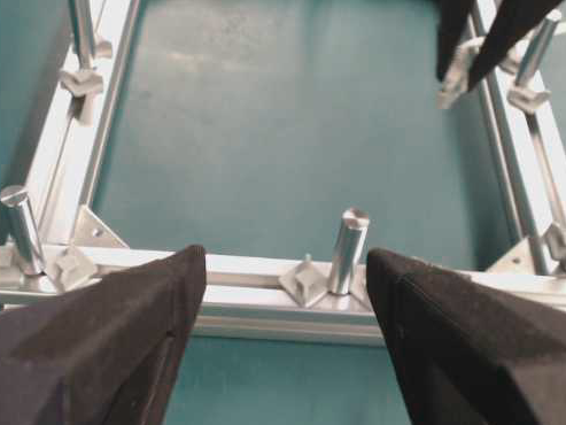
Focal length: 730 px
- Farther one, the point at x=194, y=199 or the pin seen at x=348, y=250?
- the point at x=194, y=199
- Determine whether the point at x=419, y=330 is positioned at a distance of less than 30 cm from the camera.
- yes
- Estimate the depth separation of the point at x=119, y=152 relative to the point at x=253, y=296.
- 9.1 cm
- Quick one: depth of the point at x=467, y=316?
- 10.2 cm
